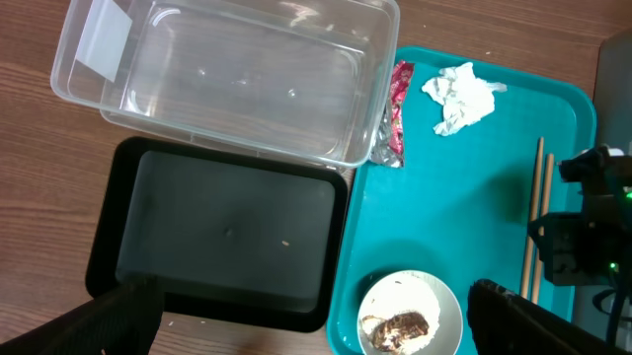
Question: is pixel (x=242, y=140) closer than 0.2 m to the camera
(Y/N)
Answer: N

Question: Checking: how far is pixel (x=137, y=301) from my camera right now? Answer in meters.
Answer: 0.083

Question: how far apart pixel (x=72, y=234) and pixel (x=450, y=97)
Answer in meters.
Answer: 0.499

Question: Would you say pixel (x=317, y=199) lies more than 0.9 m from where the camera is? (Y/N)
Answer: N

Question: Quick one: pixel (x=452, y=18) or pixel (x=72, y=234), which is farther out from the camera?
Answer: pixel (x=452, y=18)

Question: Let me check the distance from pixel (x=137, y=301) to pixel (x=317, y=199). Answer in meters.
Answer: 0.327

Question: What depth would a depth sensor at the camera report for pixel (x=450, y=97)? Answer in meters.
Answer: 0.411

